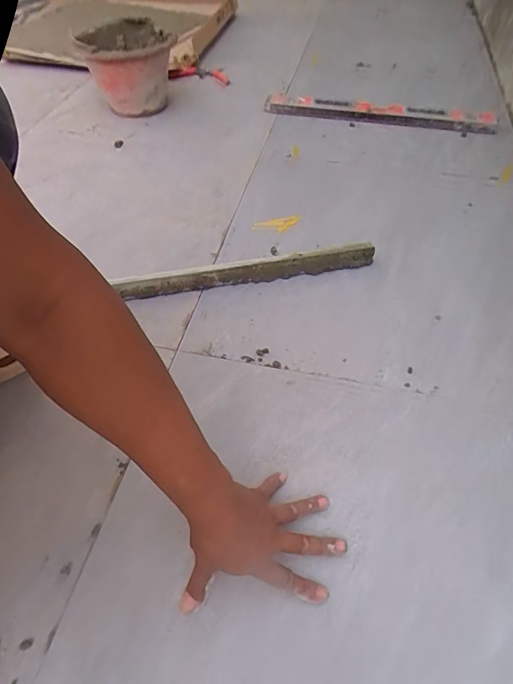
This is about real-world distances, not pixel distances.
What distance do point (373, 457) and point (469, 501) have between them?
0.384 feet

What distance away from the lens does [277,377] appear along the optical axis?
605 mm

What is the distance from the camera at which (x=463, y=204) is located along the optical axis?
2.982 ft

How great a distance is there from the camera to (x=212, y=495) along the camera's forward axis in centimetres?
36.8

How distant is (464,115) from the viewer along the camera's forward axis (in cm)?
106.2

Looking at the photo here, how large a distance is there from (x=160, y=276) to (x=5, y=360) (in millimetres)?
252

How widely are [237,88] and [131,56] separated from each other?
29.3 centimetres

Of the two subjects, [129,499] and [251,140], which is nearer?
[129,499]

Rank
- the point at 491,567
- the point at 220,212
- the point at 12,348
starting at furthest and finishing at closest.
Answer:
the point at 220,212 → the point at 491,567 → the point at 12,348

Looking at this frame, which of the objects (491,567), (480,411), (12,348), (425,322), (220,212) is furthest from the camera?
(220,212)

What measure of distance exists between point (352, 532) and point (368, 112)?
937 millimetres

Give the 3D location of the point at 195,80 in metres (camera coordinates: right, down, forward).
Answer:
(-0.165, -0.710, 1.161)

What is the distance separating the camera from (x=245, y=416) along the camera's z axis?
0.560 meters

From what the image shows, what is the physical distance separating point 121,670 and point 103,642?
3.0cm

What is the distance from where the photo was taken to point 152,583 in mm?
440

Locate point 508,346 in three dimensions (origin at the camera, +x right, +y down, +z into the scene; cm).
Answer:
(38.5, 0.7, 65.5)

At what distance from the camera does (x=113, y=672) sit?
1.302ft

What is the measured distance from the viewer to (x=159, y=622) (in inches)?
16.51

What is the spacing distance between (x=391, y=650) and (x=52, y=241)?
0.468m

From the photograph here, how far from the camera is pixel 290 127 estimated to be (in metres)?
0.980

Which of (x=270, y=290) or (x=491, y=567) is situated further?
(x=270, y=290)

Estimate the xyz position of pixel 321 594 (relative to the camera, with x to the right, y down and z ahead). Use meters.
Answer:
(0.066, 0.254, 0.431)

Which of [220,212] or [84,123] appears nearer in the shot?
[220,212]
